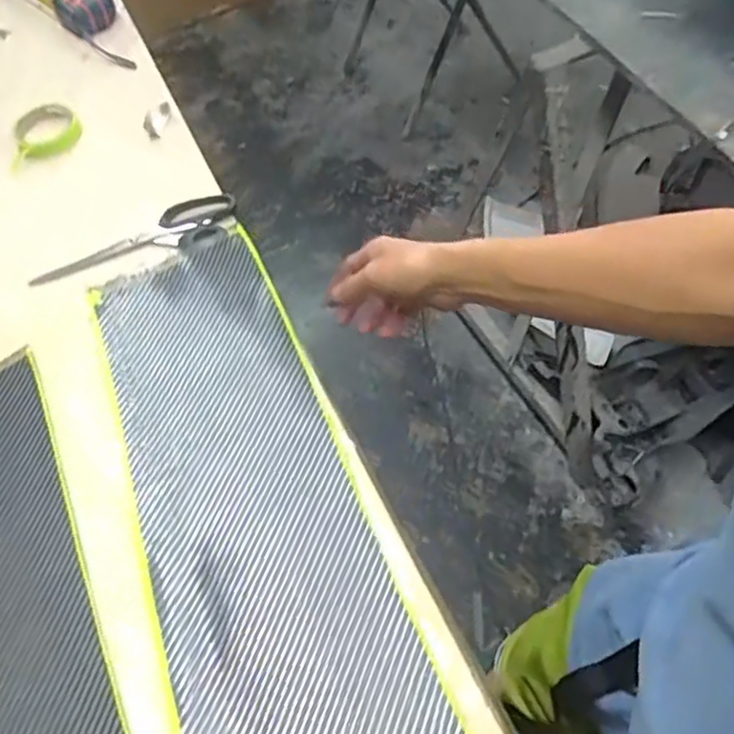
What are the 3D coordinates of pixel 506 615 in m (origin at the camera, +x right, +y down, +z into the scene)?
(0.267, 0.479, 1.300)

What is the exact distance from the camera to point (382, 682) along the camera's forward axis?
1.736ft

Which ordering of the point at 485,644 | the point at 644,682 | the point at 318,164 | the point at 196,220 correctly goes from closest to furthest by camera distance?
the point at 644,682 → the point at 196,220 → the point at 485,644 → the point at 318,164

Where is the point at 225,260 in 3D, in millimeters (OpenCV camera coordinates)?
(-153, -115, 731)

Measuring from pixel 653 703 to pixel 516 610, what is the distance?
3.138 feet

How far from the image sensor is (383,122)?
2.10 meters

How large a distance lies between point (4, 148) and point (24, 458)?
457 millimetres

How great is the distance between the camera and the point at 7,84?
943 millimetres

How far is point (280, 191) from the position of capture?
2.09 metres

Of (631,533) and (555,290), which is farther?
(631,533)

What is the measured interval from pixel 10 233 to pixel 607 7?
84.4 cm

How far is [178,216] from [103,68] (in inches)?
13.02

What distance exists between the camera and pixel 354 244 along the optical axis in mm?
1864

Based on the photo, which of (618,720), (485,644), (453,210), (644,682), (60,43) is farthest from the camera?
(453,210)

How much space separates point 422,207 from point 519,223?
0.28 m

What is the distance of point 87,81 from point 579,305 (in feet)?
2.57

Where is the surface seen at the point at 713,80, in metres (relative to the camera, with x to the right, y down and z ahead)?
(0.445, -0.368, 0.869)

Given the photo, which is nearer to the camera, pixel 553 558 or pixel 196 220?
pixel 196 220

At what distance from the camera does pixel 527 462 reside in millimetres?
1484

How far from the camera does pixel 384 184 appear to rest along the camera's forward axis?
1957 mm

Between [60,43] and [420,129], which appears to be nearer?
[60,43]

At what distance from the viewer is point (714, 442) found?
144.0cm

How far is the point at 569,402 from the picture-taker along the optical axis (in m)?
1.33
